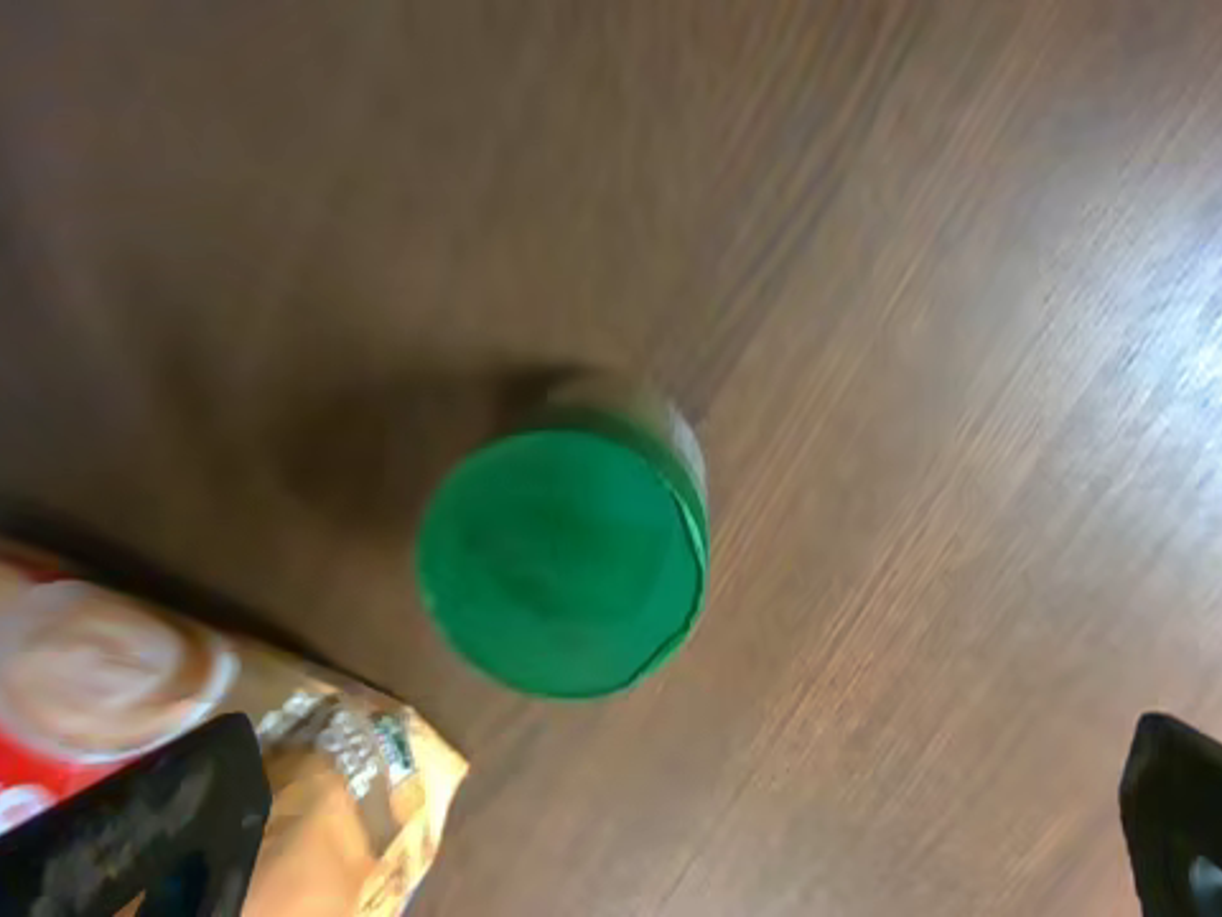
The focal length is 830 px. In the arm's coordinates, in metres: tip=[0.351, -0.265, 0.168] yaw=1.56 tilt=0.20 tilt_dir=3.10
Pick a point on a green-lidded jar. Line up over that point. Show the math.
Green-lidded jar: at (566, 523)
Spot straight below the gripper: (702, 514)
Offset right in the picture ≈ -0.030 m
Offset up in the picture ≈ 0.000 m
Picture right, in the arm's axes = (cos(yaw), sin(yaw)) = (cos(1.56), sin(1.56)) = (0.011, 1.000)
Picture up, in the arm's axes = (-sin(yaw), cos(yaw)) = (-1.000, 0.011)
Move = offset right × picture right + offset up × picture up = -0.030 × (0.011, 1.000) + 0.000 × (-1.000, 0.011) = (0.000, -0.030) m
Goal = tip + move = (0.351, -0.265) + (0.000, -0.030) = (0.351, -0.295) m
Distance to move = √(0.000² + (-0.030)²) = 0.030 m
Lined up before the move (within 0.02 m)? 0.030 ≥ 0.02, so no
